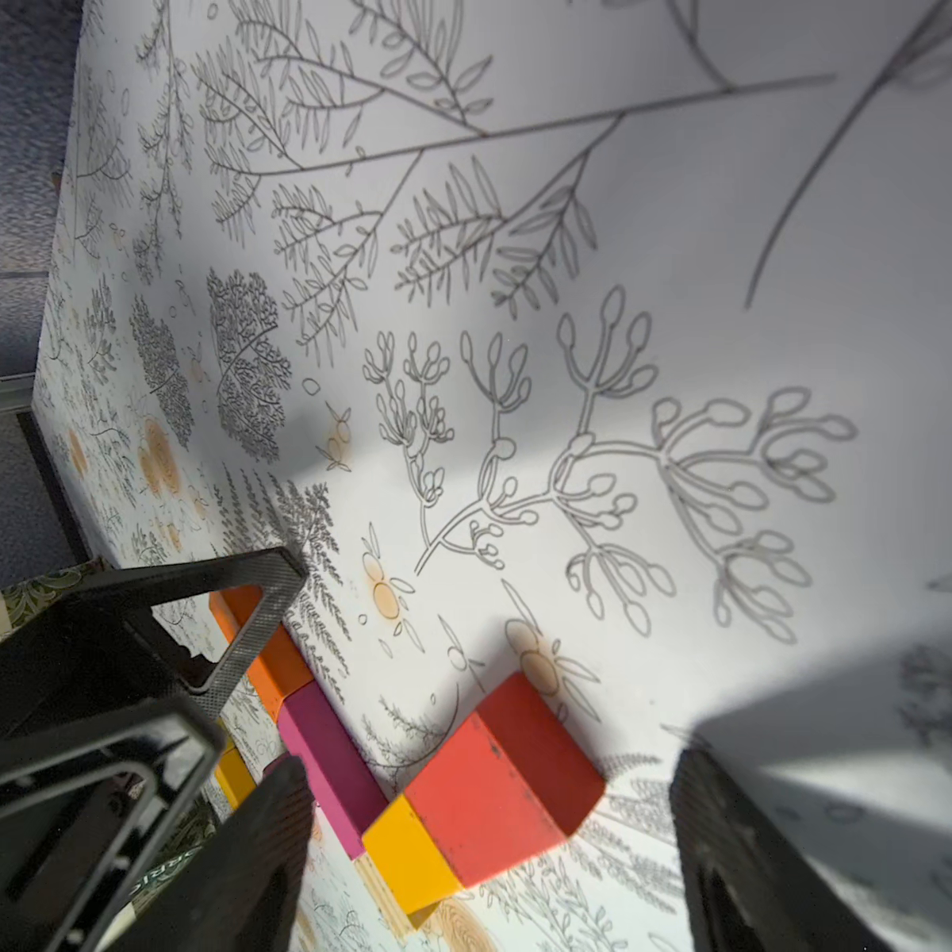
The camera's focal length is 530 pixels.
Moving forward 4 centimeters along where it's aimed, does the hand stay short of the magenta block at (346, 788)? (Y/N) Y
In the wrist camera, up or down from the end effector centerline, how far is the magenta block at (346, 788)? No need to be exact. down by 9 centimeters
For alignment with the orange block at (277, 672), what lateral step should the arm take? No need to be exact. left by 8 centimeters
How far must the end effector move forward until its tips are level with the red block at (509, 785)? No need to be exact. ~1 centimeter
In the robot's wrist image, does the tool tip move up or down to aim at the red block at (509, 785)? down
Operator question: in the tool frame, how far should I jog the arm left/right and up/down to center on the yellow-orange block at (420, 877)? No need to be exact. left by 2 centimeters, down by 8 centimeters
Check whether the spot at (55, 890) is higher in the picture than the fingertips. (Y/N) N
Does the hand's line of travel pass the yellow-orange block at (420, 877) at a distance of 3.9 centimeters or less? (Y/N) N
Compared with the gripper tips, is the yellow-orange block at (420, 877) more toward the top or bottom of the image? bottom
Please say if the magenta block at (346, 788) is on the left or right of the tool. left
